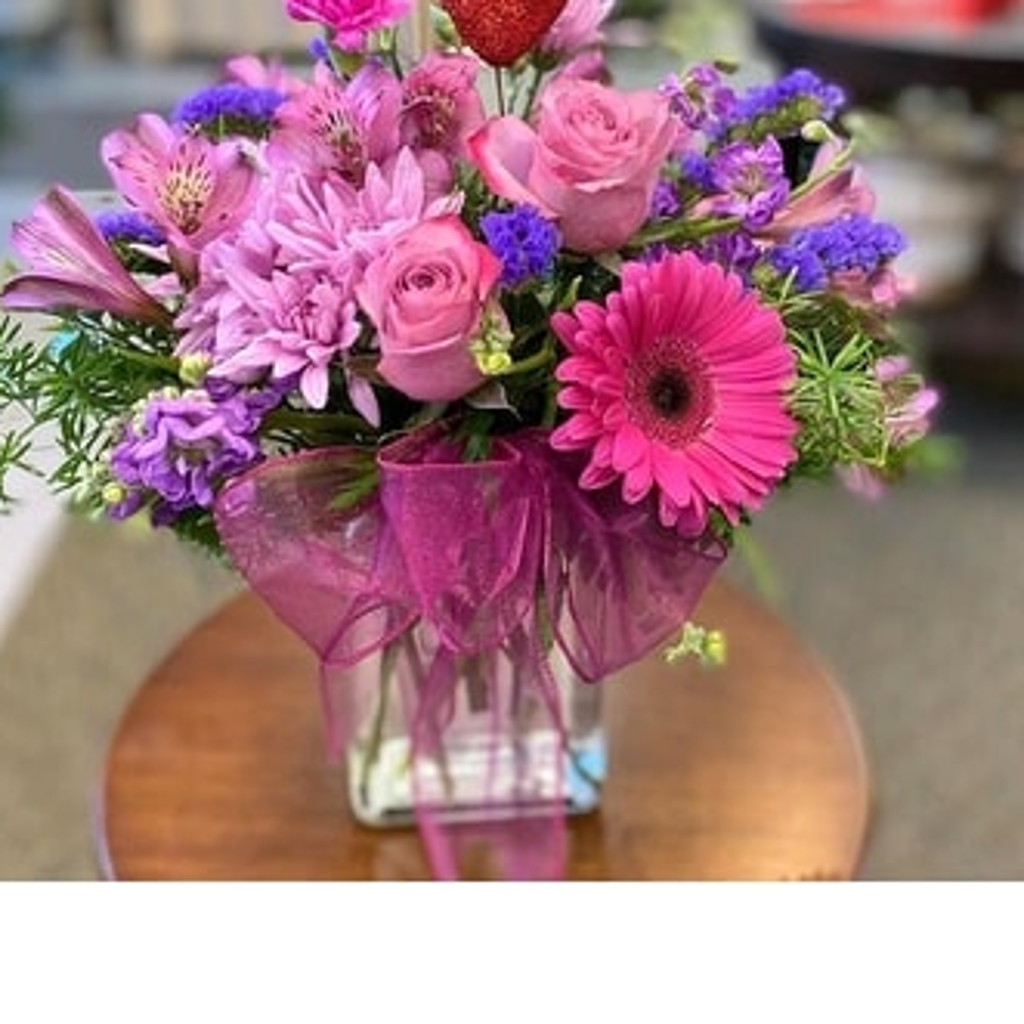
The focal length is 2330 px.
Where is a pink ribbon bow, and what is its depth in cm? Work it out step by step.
Position in the image: (459, 595)
Opposite edges: (224, 490), (626, 663)
Span in pixels = sqrt((626 - 224)^2 + (663 - 490)^2) = 438 px
Real span: about 17.0 cm
Distance = focal length * real span / span in pixels = 2330 * 17.0 / 438 = 90.4 cm
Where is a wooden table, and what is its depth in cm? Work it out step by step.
Position in the image: (654, 818)
Opposite edges: (103, 774), (864, 762)
Span in pixels = sqrt((864 - 103)^2 + (774 - 762)^2) = 761 px
Real span: about 36.9 cm
Distance = focal length * real span / span in pixels = 2330 * 36.9 / 761 = 113.0 cm
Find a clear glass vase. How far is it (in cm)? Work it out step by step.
Position in the image: (474, 740)
Opposite edges: (351, 740), (604, 740)
Span in pixels = 604 - 351 = 253 px
Real span: about 11.7 cm
Distance = focal length * real span / span in pixels = 2330 * 11.7 / 253 = 107.8 cm
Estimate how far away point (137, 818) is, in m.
1.099
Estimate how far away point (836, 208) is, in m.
0.934
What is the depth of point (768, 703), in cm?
118.2
